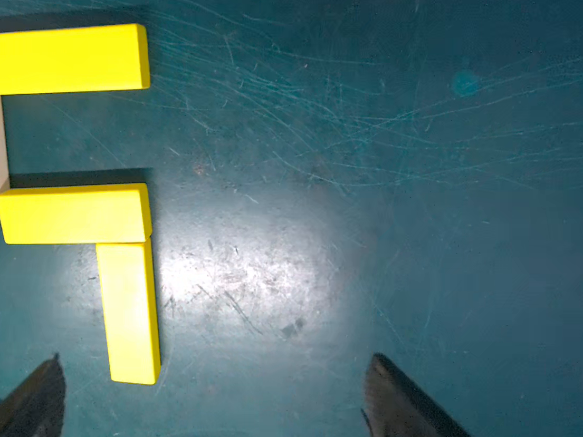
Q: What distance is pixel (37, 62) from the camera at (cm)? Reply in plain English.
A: That's 15.1 centimeters.
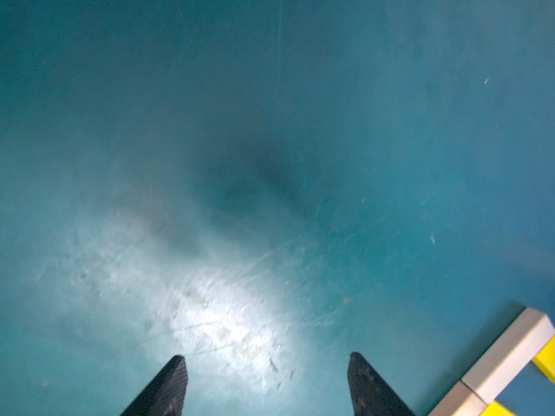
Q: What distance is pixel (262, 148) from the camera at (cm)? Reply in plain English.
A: That's 12.9 centimeters.
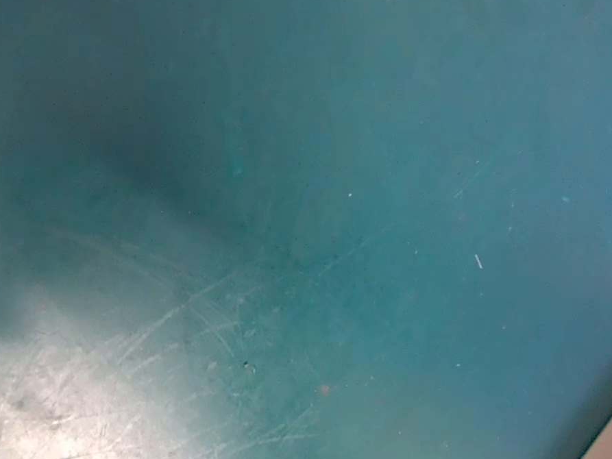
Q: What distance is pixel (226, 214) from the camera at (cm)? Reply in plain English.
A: That's 14.0 centimeters.
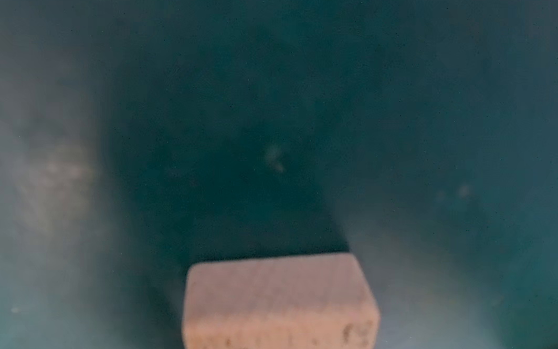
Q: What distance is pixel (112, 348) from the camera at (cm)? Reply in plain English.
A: That's 6.7 centimeters.
